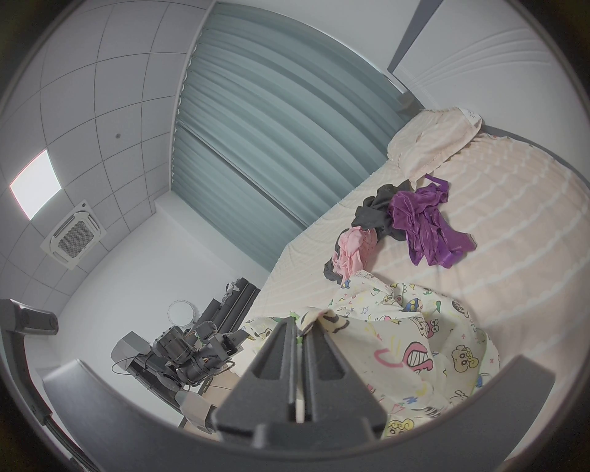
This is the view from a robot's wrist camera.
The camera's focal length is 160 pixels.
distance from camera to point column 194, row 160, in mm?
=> 2088 millimetres
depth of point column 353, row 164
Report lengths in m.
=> 1.378 metres
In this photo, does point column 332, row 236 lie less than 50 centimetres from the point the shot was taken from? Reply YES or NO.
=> NO
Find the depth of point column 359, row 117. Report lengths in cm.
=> 113.1 centimetres
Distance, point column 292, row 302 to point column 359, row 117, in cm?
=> 154.8 centimetres
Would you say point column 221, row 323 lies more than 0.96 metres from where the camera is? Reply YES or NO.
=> YES
